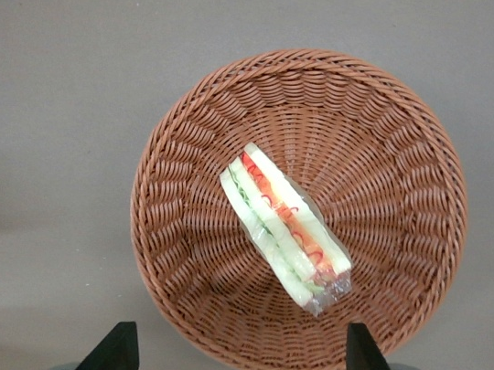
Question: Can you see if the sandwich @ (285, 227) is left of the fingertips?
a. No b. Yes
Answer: a.

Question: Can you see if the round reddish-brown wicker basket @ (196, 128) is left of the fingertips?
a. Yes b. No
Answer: a.

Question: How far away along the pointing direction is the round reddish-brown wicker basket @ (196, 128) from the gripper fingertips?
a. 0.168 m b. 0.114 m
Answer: a.

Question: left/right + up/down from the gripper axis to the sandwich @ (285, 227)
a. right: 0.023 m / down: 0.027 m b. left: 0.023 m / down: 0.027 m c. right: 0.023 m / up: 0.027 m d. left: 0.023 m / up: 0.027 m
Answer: c.

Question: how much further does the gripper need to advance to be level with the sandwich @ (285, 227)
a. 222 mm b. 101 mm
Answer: b.

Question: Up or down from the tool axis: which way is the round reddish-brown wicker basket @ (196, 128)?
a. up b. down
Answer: a.

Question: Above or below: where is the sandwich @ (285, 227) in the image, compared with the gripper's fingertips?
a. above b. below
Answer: a.

